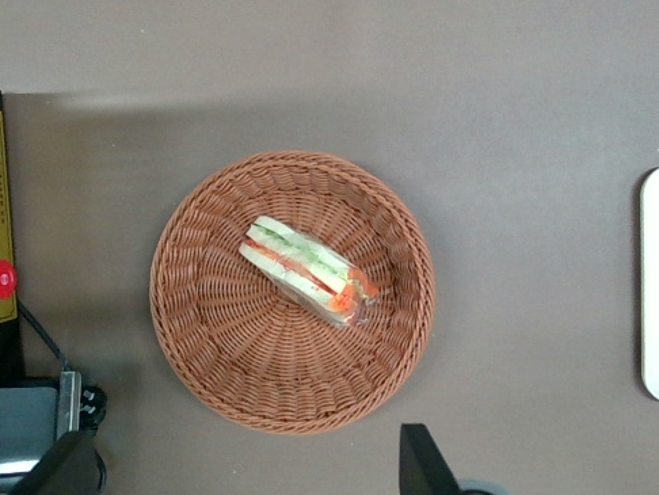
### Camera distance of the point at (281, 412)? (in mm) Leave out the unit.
560

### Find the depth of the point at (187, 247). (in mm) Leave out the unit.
561

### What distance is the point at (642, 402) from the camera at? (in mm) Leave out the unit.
593

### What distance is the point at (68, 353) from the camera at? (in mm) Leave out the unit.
603

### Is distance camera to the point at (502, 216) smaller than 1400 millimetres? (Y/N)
Y

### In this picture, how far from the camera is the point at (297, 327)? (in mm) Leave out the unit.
582

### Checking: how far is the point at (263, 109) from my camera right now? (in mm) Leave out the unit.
585

